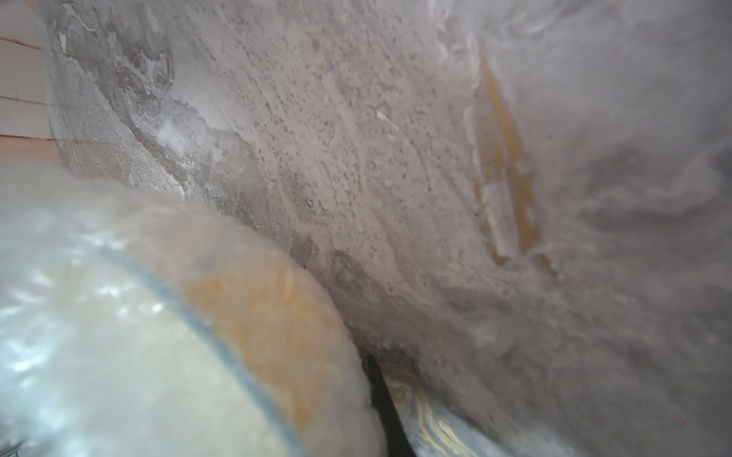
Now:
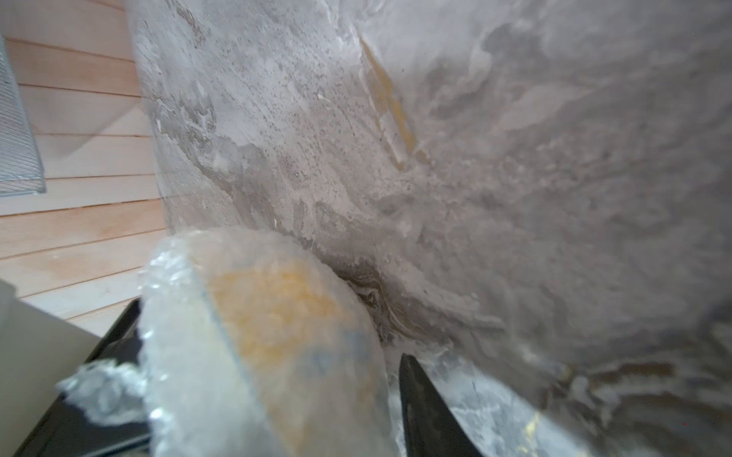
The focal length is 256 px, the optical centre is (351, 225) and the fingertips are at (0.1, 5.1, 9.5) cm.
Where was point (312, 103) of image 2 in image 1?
[364, 120]
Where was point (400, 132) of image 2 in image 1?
[516, 218]
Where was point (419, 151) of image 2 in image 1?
[541, 254]
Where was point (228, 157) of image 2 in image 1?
[188, 135]
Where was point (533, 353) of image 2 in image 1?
out of view
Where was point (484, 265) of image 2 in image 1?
[601, 424]
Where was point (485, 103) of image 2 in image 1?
[684, 237]
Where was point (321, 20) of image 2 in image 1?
[413, 6]
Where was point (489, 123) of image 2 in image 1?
[682, 265]
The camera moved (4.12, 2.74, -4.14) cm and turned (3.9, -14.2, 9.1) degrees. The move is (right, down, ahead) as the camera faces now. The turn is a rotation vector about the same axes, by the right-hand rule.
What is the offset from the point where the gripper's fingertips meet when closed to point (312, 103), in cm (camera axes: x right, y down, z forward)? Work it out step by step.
Same point in image 1: (364, 120)
Lens distortion: small
With the camera's turn undone = (364, 120) rotated by (-3.9, 14.2, -9.1) degrees = (412, 131)
Parallax in x = 412 − 312 = 100 px
Pixels from centre = 412 − 351 = 61 px
Depth = (focal length × move right − pixels from centre × move ahead) ÷ parallax = (256 × 4.12 − 61 × (-4.14)) ÷ 100 = (1054.72 − (-252.54)) ÷ 100 = 1307.26 ÷ 100 = 13.1 cm
Right of the camera ≈ -2.0 cm
Down from the camera ≈ -5.8 cm
Offset = (right, down, depth) − fingertips = (-2.0, -5.8, 13.1) − (0.1, 5.1, 9.5) = (-2.1, -10.9, 3.6) cm
Between the fingers? no
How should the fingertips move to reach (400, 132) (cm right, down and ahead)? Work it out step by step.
Same point in image 1: (516, 218)
Lens distortion: small
With the camera's turn undone = (516, 218) rotated by (-3.9, 14.2, -9.1) degrees = (622, 198)
Parallax in x = 622 − 400 = 222 px
Pixels from centre = 622 − 351 = 271 px
Depth = (focal length × move right − pixels from centre × move ahead) ÷ parallax = (256 × 4.12 − 271 × (-4.14)) ÷ 222 = (1054.72 − (-1121.94)) ÷ 222 = 2176.66 ÷ 222 = 9.8 cm
Right of the camera ≈ 1.9 cm
Down from the camera ≈ -3.3 cm
Offset = (right, down, depth) − fingertips = (1.9, -3.3, 9.8) − (0.1, 5.1, 9.5) = (1.8, -8.4, 0.3) cm
Between the fingers? no
